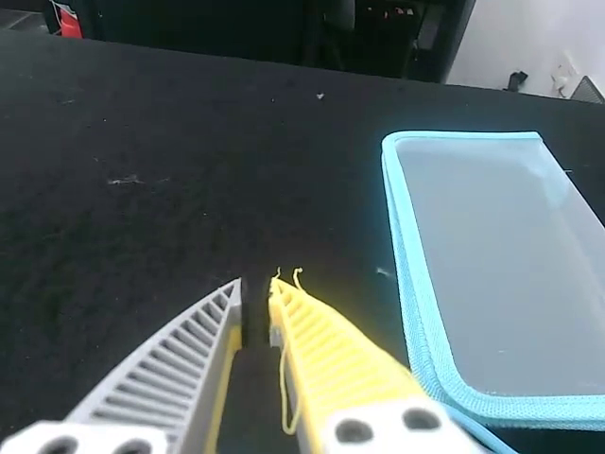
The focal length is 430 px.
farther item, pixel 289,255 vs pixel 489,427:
pixel 289,255
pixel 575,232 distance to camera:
30.1 cm
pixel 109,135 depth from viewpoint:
33.8 cm
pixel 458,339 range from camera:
23.7 cm
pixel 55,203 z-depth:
28.2 cm
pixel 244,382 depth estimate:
20.9 cm
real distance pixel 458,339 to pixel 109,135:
28.8 cm
